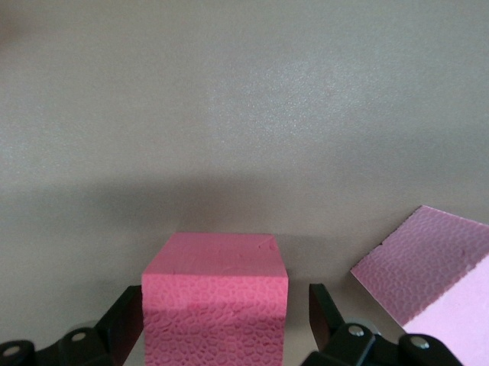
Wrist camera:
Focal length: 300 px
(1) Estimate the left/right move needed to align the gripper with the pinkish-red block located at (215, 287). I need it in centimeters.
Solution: left by 0.2cm
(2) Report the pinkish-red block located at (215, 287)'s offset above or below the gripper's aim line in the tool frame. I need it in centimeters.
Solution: up by 2.3cm
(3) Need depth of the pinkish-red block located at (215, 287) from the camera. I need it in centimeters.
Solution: ~11.9cm
